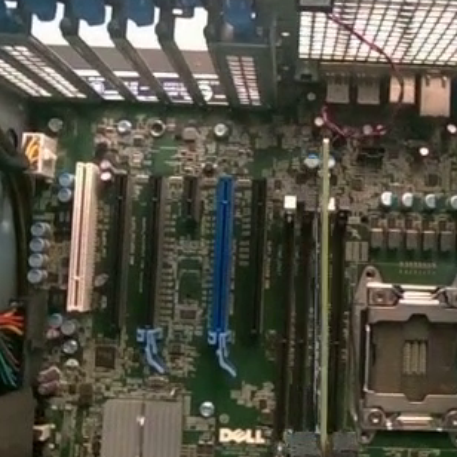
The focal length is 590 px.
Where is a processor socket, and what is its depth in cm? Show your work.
Location: (413, 350)
Endpoints: (416, 285), (416, 431)
Span in the image = 431 - 285 = 146 px
Real span ~ 8.5 cm
Depth = focal length * real span / span in the image = 590 * 8.5 / 146 = 34.3 cm
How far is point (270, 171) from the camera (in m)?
0.356
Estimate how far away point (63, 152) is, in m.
0.355
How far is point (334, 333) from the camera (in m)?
0.348
